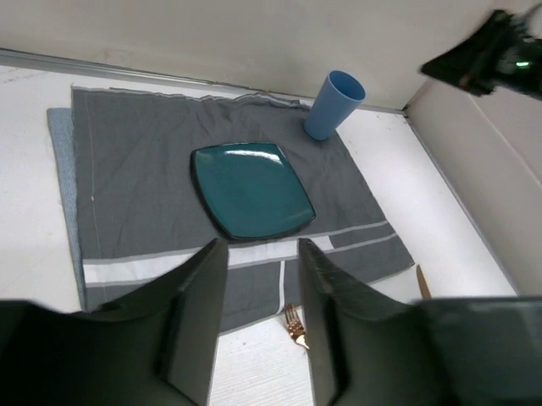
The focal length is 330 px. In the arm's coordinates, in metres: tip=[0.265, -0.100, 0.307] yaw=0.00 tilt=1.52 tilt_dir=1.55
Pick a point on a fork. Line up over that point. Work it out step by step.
Fork: pixel (296, 330)
Spot straight below the gripper: (166, 366)
Gap right in the image ~ 0.167 m
Gap up in the image ~ 0.058 m
Image right, in the arm's axes = (cos(yaw), sin(yaw)) = (cos(0.00), sin(0.00)) = (1.000, 0.000)
Image up, in the arm's axes = (-sin(yaw), cos(yaw)) = (0.000, 1.000)
Move = gap right * image right + gap up * image up = 0.167 * (1.000, 0.000) + 0.058 * (0.000, 1.000) = (0.167, 0.058) m
New position = tip + move = (0.265, -0.100) + (0.167, 0.058) = (0.432, -0.042) m
Distance to move = sqrt(0.167**2 + 0.058**2) = 0.177 m
Already lined up (within 0.02 m)? 0.177 >= 0.02, so no
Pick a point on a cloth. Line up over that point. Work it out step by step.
Cloth: pixel (144, 222)
Spot straight below the gripper: (166, 366)
Gap right in the image ~ -0.061 m
Gap up in the image ~ 0.174 m
Image right, in the arm's axes = (cos(yaw), sin(yaw)) = (cos(0.00), sin(0.00)) = (1.000, 0.000)
Image up, in the arm's axes = (-sin(yaw), cos(yaw)) = (0.000, 1.000)
Move = gap right * image right + gap up * image up = -0.061 * (1.000, 0.000) + 0.174 * (0.000, 1.000) = (-0.061, 0.174) m
New position = tip + move = (0.265, -0.100) + (-0.061, 0.174) = (0.204, 0.074) m
Distance to move = sqrt((-0.061)**2 + 0.174**2) = 0.184 m
Already lined up (within 0.02 m)? 0.184 >= 0.02, so no
